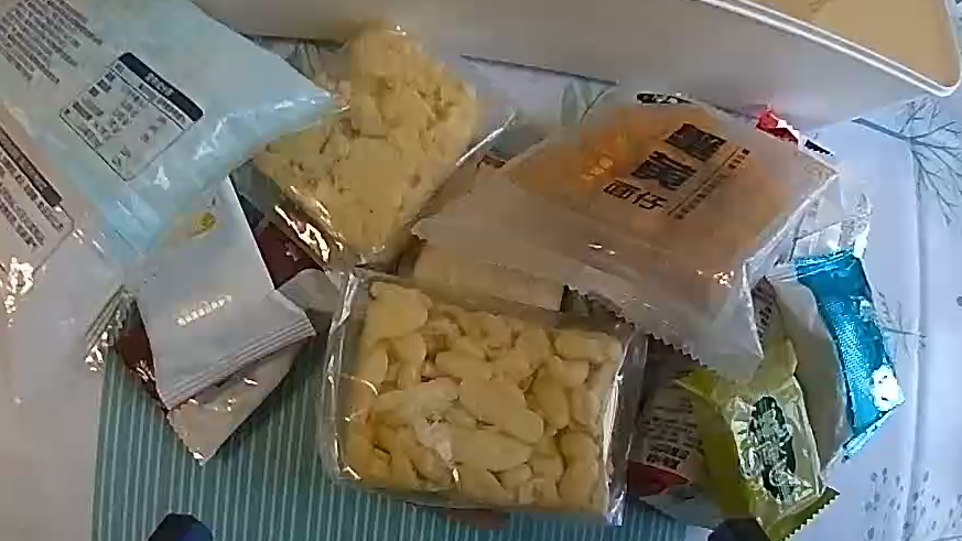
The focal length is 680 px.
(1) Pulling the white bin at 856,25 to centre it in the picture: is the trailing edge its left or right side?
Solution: right
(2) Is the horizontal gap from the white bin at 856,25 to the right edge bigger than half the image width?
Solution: no
